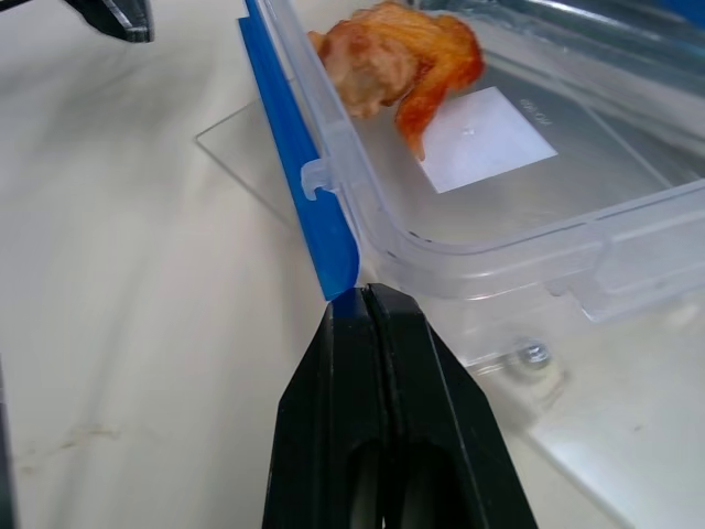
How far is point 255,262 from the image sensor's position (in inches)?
7.95

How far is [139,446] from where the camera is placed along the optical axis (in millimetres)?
163

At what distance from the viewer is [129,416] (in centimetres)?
17.0

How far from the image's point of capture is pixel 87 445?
16.2cm

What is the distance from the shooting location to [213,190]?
23.2 centimetres

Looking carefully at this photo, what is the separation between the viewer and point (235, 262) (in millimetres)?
205

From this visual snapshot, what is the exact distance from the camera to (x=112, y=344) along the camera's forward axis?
18.7 centimetres

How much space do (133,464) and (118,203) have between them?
13.9 cm

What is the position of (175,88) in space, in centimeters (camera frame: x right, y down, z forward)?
(-11.5, -11.7, 29.0)

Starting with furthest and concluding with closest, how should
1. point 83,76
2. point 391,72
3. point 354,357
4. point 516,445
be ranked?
point 83,76 → point 391,72 → point 516,445 → point 354,357

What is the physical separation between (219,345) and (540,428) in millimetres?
125

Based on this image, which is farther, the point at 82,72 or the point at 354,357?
the point at 82,72

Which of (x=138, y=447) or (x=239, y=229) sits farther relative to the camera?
(x=239, y=229)

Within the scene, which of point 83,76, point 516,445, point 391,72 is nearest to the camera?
point 516,445

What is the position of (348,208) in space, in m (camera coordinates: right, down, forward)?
(0.001, -0.014, 0.109)

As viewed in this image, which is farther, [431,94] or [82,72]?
[82,72]

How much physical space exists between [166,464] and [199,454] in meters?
0.013

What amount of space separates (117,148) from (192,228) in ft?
0.300

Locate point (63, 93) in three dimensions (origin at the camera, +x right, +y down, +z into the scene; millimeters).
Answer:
(-200, -120, 304)

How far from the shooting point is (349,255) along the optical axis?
0.106m

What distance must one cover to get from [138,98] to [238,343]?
0.204 meters

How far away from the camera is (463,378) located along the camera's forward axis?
66 millimetres

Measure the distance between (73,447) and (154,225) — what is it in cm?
10.9
